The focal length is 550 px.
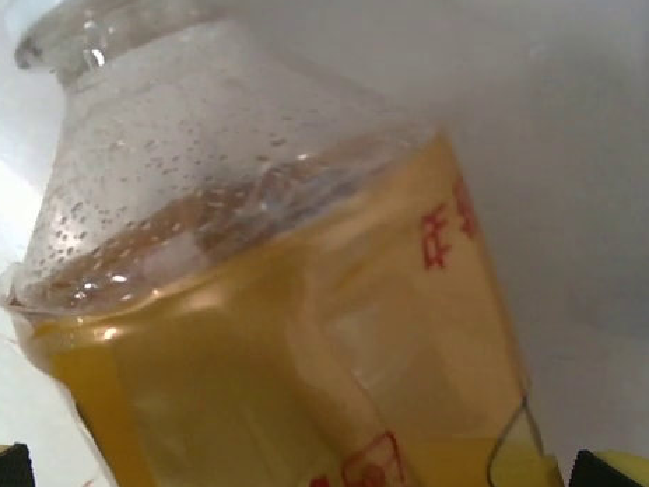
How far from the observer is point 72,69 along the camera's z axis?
105mm

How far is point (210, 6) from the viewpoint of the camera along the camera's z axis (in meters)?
0.101

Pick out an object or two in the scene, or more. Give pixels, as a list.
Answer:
- tea bottle (295, 361)

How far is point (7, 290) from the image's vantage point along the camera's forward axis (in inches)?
4.70

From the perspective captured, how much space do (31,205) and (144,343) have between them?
78 mm

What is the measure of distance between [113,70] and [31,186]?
0.031m

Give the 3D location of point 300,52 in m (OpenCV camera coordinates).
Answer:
(-0.005, -0.035, 0.104)

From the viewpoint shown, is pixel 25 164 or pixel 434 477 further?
pixel 25 164

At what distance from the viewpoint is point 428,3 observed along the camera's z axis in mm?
101

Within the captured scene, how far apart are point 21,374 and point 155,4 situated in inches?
3.56

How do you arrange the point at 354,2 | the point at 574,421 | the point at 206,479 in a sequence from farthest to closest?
the point at 574,421, the point at 354,2, the point at 206,479

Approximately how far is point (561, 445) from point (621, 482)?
51 millimetres

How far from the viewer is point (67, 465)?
13.5 cm

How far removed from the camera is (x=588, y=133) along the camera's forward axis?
0.107 meters

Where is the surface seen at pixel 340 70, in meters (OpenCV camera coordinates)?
(0.003, -0.032, 0.104)

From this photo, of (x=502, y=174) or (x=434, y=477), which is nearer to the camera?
(x=434, y=477)

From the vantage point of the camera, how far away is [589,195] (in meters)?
0.110

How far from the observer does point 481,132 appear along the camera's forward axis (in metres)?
0.107
